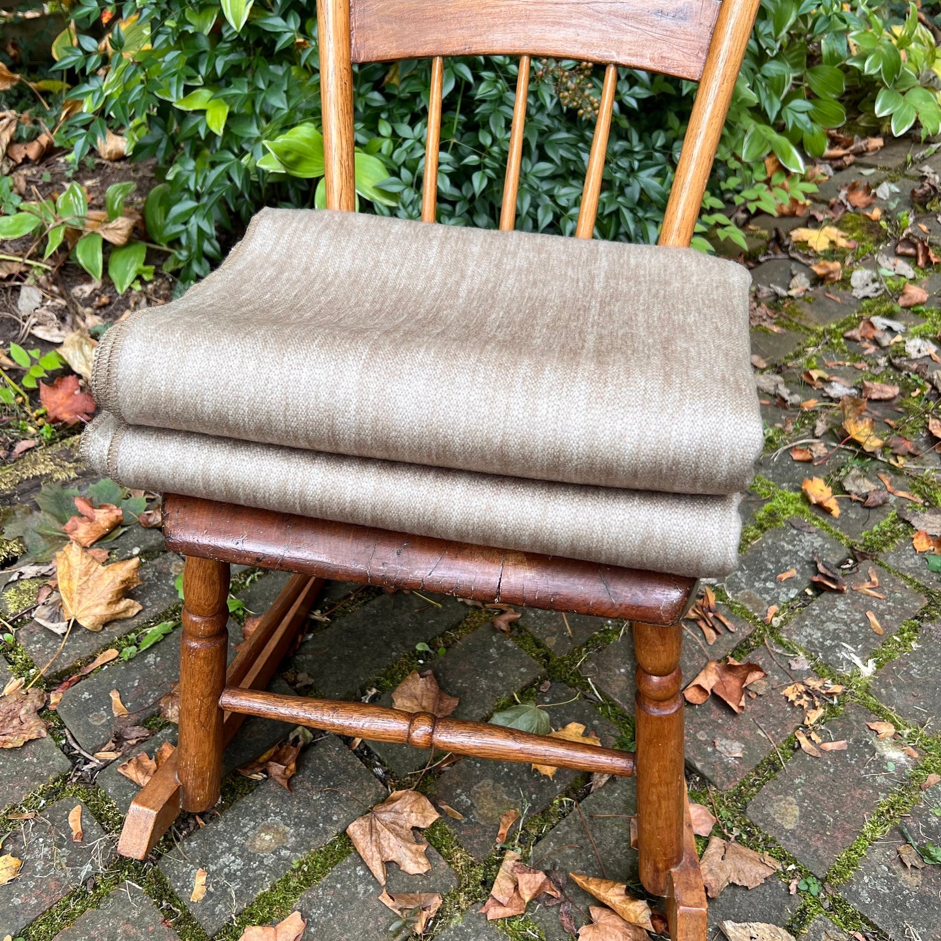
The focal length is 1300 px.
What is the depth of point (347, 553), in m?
0.936
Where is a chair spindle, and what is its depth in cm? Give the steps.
Location: (598, 157)
Edges: (583, 236), (613, 65)
Span in pixels = √((613 − 583)² + (236 − 65)²) = 174 px
Real span ≈ 15.1 cm
Distance = focal length × real span / span in pixels = 1300 × 15.1 / 174 = 112.8 cm
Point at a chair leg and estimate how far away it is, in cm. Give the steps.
Location: (201, 680)
Edges: (198, 810), (207, 560)
Span in pixels = √((207 − 198)² + (810 − 560)²) = 250 px
Real span ≈ 20.3 cm
Distance = focal length × real span / span in pixels = 1300 × 20.3 / 250 = 105.6 cm
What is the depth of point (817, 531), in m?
1.448
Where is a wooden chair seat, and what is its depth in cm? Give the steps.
Location: (419, 562)
Edges: (167, 521), (686, 604)
Span in pixels = √((686 − 167)² + (604 − 521)²) = 526 px
Real span ≈ 37.5 cm
Distance = focal length × real span / span in pixels = 1300 × 37.5 / 526 = 92.7 cm
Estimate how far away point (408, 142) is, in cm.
149.1
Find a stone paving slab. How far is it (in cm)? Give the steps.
Location: (271, 832)
Edges: (181, 898), (359, 764)
Span in pixels = √((359 − 181)² + (898 − 764)²) = 223 px
Real span ≈ 19.2 cm
Distance = focal length × real span / span in pixels = 1300 × 19.2 / 223 = 111.9 cm
